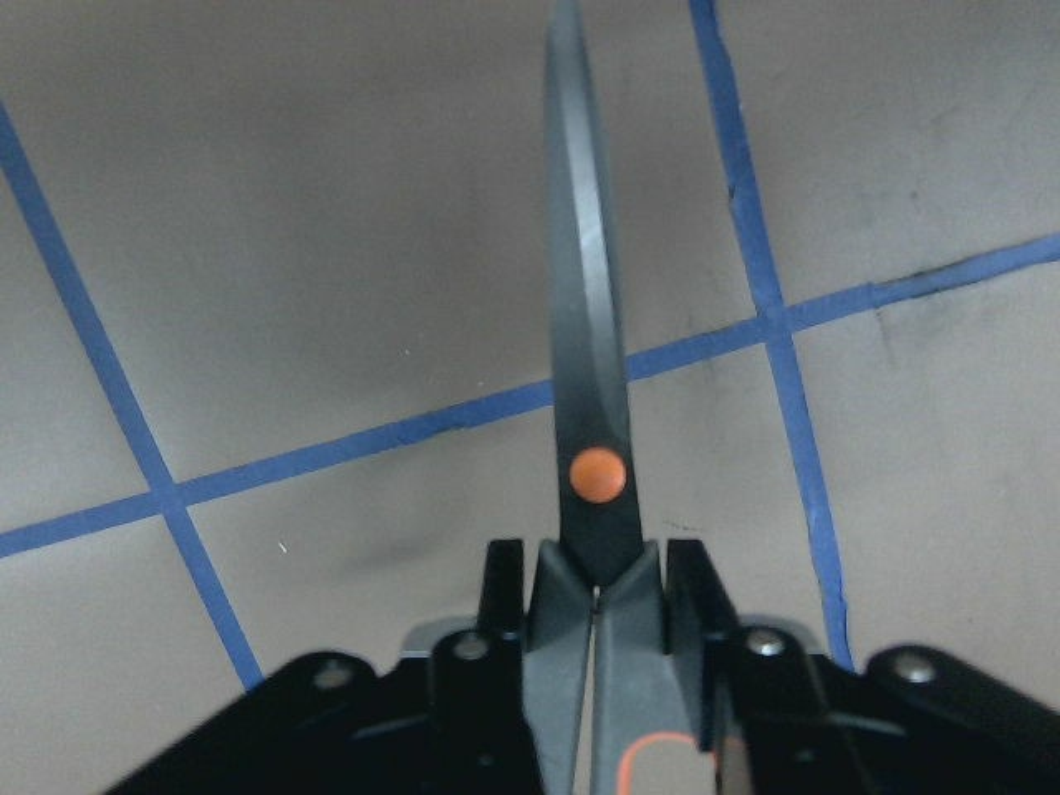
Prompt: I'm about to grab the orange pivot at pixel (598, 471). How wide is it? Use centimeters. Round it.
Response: 1 centimeter.

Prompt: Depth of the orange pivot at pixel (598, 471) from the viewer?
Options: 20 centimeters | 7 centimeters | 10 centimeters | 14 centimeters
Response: 14 centimeters

